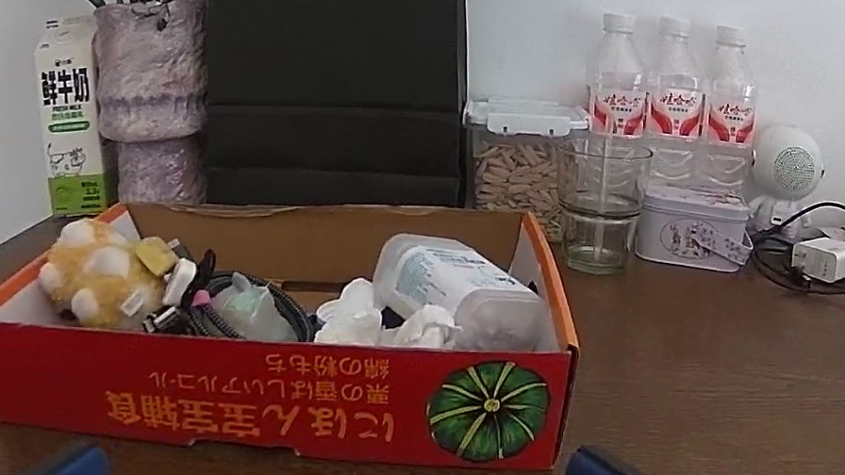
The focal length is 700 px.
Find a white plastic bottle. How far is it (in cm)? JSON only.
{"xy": [675, 115], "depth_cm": 63.2}
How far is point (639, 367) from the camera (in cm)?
43.6
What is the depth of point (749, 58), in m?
0.631
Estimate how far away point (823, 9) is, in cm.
58.6
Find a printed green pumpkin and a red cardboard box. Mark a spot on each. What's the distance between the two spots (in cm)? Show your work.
Printed green pumpkin: at (487, 413), depth ~ 32.8 cm
Red cardboard box: at (319, 401), depth ~ 33.8 cm
Gap in the image plane ~ 8.1 cm
Depth gap = 33.8 - 32.8 = 1.0 cm
Distance = sqrt(gap in the image plane**2 + depth gap**2) = sqrt(8.1**2 + 1.0**2) = 8.2 cm
